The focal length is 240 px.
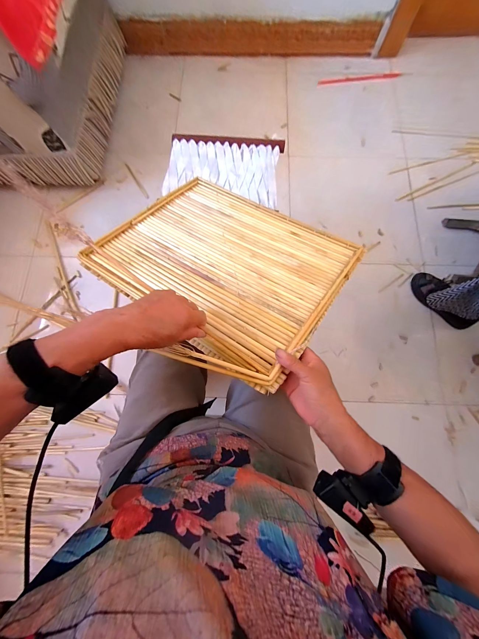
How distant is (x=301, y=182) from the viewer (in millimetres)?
956

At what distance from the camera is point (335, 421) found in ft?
0.955

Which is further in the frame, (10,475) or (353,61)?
(353,61)

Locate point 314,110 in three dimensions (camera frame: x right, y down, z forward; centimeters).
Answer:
(31.7, -88.9, 101.1)

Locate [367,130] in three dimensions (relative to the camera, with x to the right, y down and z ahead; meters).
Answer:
(0.526, -0.780, 0.982)

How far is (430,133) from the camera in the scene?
3.062ft

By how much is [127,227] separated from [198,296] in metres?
0.260

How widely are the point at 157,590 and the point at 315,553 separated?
0.125 metres

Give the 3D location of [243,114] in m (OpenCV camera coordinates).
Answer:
(0.015, -0.895, 1.040)

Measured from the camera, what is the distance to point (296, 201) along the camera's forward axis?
94.2 cm

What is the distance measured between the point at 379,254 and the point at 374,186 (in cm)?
29.0

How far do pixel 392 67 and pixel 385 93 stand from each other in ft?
0.478

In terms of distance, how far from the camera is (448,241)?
33.45 inches

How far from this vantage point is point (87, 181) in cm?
89.5

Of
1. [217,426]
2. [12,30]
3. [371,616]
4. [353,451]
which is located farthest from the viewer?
[12,30]

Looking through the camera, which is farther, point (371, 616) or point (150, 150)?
point (150, 150)

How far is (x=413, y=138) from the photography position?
0.945 meters

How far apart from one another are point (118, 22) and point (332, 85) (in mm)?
908

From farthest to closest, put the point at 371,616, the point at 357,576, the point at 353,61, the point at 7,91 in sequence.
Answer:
the point at 353,61 → the point at 7,91 → the point at 357,576 → the point at 371,616

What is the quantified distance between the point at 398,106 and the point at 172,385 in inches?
54.37

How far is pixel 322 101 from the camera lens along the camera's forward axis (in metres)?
1.019

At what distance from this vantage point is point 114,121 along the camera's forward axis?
3.079 feet
